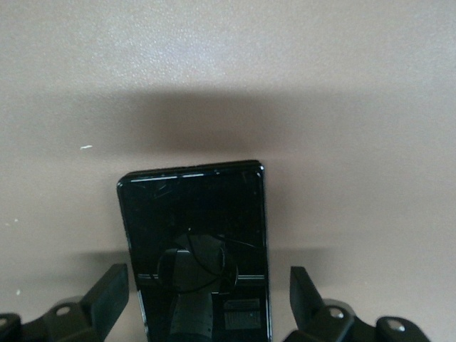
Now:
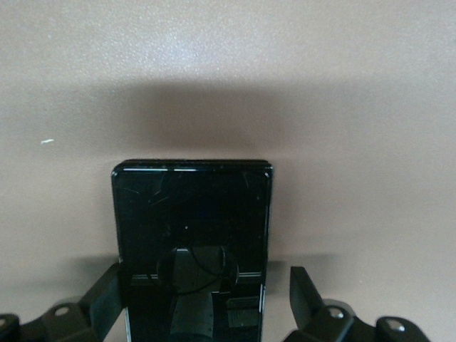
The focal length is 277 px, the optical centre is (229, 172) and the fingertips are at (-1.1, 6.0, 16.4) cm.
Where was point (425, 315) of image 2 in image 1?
[424, 315]
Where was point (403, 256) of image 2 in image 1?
[400, 256]
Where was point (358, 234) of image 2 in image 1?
[354, 232]
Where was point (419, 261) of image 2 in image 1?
[416, 261]
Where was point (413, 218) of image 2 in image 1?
[408, 218]
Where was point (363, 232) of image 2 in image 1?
[359, 231]
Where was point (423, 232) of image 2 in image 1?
[418, 232]
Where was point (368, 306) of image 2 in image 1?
[367, 304]
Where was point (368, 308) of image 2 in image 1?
[367, 307]
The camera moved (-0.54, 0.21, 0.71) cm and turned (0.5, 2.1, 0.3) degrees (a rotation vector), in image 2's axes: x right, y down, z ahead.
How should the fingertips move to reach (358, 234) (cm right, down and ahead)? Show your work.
Same point in image 1: (354, 232)
Lens distortion: small
With the camera's turn undone = (354, 232) rotated by (-0.5, -2.1, -0.3) degrees = (343, 233)
Disparity in x = 343 − 358 = -15 px
Pixels from centre = 343 − 229 = 114 px
Depth = (focal length × move right − pixels from centre × move ahead) / disparity = (277 × (-0.54) − 114 × 0.71) / (-15) = (-149.58 − 80.94) / (-15) = -230.52 / (-15) = 15.4 cm
Right of the camera = (x − centre x) × depth / focal length = (358 − 229) × 15.4 / 277 = 7.2 cm
Down from the camera = (y − centre y) × depth / focal length = (234 − 172) × 15.4 / 277 = 3.4 cm
Offset = (right, down, depth) − fingertips = (7.2, 3.4, 15.4) − (-1.1, 6.0, 16.4) = (8.3, -2.6, -1.0) cm
Between the fingers? no
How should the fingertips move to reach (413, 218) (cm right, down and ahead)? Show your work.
Same point in image 1: (408, 218)
Lens distortion: small
With the camera's turn undone = (408, 218) rotated by (-0.5, -2.1, -0.3) degrees = (394, 219)
Disparity in x = 394 − 413 = -19 px
Pixels from centre = 394 − 229 = 165 px
Depth = (focal length × move right − pixels from centre × move ahead) / disparity = (277 × (-0.54) − 165 × 0.71) / (-19) = (-149.58 − 117.15) / (-19) = -266.73 / (-19) = 14.0 cm
Right of the camera = (x − centre x) × depth / focal length = (413 − 229) × 14.0 / 277 = 9.3 cm
Down from the camera = (y − centre y) × depth / focal length = (218 − 172) × 14.0 / 277 = 2.3 cm
Offset = (right, down, depth) − fingertips = (9.3, 2.3, 14.0) − (-1.1, 6.0, 16.4) = (10.4, -3.7, -2.4) cm
Between the fingers? no
